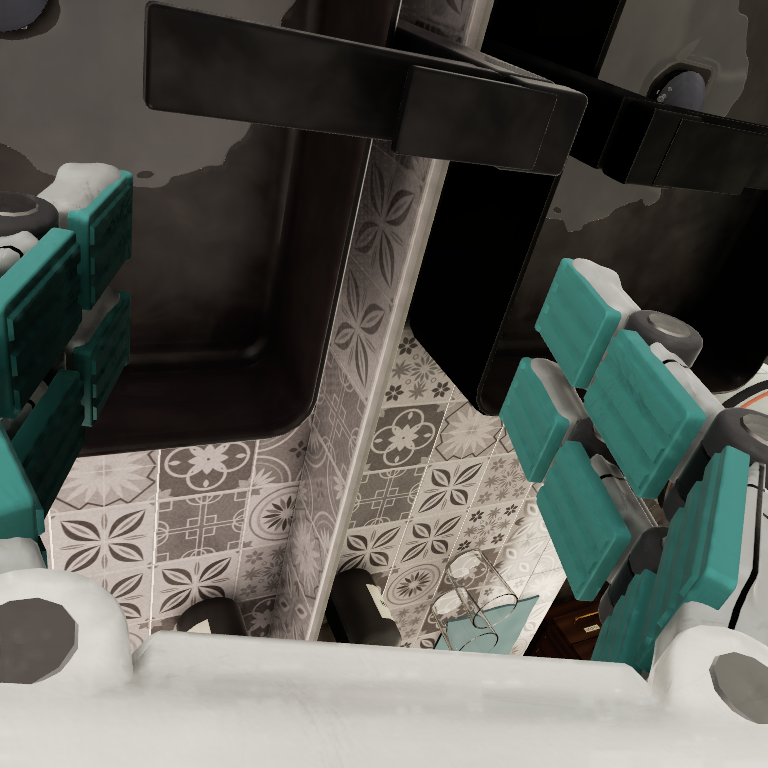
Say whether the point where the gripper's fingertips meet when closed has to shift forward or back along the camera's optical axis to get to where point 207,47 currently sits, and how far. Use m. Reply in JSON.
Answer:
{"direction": "forward", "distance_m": 0.105}

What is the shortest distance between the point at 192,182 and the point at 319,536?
0.40 m

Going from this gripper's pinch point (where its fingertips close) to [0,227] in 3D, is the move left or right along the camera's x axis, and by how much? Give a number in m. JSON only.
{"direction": "left", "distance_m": 0.050}

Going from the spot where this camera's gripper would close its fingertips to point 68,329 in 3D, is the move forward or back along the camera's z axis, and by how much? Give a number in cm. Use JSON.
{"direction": "back", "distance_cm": 3.9}

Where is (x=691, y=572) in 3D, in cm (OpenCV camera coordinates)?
(3.6, 2.2, 7.6)

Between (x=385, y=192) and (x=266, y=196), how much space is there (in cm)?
9.6

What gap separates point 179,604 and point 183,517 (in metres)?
0.15

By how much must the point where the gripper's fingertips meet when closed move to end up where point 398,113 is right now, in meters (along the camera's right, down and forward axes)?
(0.016, -0.105, 0.132)

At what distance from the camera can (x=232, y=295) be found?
0.54 metres

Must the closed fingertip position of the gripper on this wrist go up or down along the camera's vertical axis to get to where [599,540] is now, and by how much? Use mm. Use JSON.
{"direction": "down", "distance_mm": 41}

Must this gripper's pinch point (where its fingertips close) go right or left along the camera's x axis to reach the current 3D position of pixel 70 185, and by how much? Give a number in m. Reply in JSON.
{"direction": "left", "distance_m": 0.048}

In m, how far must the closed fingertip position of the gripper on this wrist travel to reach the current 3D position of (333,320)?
0.32

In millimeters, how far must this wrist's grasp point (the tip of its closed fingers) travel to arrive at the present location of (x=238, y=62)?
170

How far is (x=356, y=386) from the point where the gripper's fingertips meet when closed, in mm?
452

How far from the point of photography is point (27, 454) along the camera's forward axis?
10.2 cm

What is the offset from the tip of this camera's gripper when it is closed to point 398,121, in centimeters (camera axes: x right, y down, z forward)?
(1.6, -10.1, 13.2)

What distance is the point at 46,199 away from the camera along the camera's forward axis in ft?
0.38

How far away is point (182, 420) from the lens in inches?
19.29

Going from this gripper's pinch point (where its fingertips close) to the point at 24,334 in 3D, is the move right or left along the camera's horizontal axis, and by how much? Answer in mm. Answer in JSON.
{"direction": "left", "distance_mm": 42}

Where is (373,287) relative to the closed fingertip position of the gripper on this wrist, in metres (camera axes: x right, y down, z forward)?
(0.001, -0.071, 0.410)
